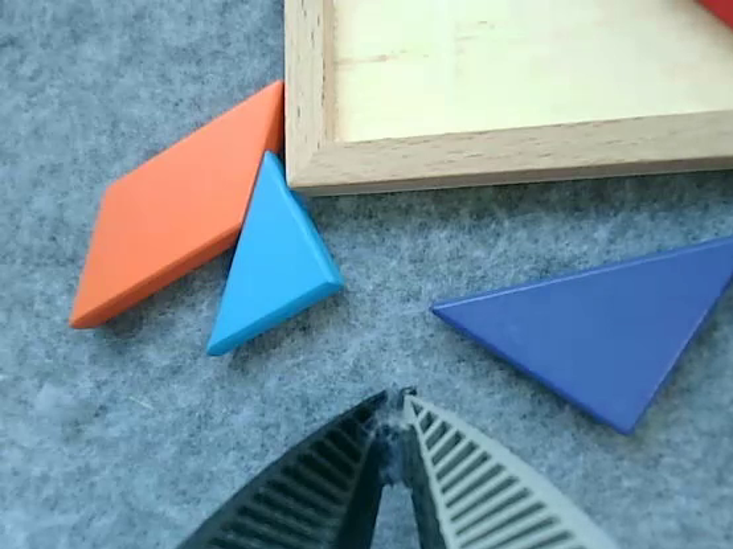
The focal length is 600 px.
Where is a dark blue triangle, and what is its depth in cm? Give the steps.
Location: (601, 334)
Opposite edges: (593, 270), (629, 431)
Span in pixels = sqrt((629 - 593)**2 + (431 - 270)**2) = 165 px
Physical span ~ 3.3 cm
Distance from the camera = focal length * physical span / span in pixels = 600 * 3.3 / 165 = 12.0 cm
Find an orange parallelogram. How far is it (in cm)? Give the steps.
Location: (172, 214)
Opposite edges: (149, 161), (210, 259)
Span in pixels = sqrt((210 - 149)**2 + (259 - 161)**2) = 115 px
Physical span ~ 2.7 cm
Distance from the camera = focal length * physical span / span in pixels = 600 * 2.7 / 115 = 14.1 cm
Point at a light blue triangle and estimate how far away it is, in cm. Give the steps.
Location: (283, 271)
Opposite edges: (236, 252), (341, 283)
Span in pixels = sqrt((341 - 236)**2 + (283 - 252)**2) = 109 px
Physical span ~ 2.5 cm
Distance from the camera = focal length * physical span / span in pixels = 600 * 2.5 / 109 = 13.8 cm
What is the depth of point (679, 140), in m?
0.12
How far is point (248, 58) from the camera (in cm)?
14.5
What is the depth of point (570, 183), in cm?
13.1
